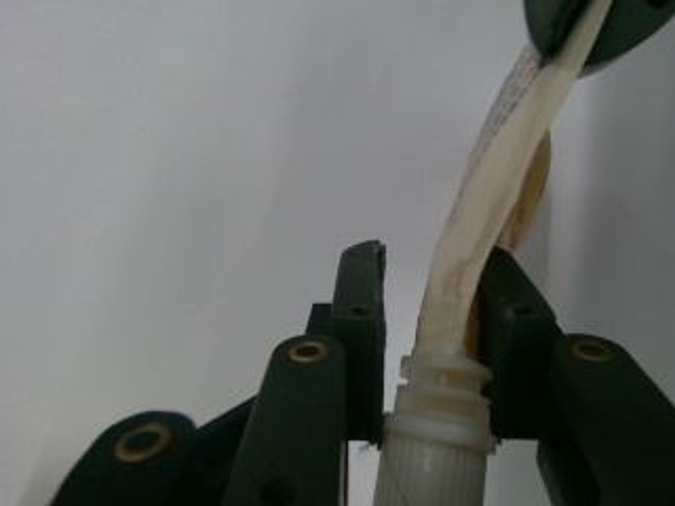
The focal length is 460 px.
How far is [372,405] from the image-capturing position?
0.258 feet

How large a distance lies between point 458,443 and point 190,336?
185mm

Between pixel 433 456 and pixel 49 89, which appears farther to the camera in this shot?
pixel 49 89

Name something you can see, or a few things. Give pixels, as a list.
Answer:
- flattened cream tube (475, 211)

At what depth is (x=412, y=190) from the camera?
0.736 feet

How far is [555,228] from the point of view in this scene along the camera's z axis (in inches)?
8.01

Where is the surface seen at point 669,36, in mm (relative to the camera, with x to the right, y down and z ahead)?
(166, -108, 214)

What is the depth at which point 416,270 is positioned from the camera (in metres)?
0.213

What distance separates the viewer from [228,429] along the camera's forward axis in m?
0.069

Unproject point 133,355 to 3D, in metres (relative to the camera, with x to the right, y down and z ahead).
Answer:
(-0.100, 0.051, 0.234)

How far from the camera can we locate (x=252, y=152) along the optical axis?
251 mm

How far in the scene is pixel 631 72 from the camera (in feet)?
0.703

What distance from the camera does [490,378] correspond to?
7.8 cm

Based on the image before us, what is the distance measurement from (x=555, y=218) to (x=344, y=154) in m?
0.108

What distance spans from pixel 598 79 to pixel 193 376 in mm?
246

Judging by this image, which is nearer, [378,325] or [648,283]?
[378,325]

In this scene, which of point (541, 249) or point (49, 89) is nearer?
point (541, 249)

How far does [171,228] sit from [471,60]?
0.596 feet
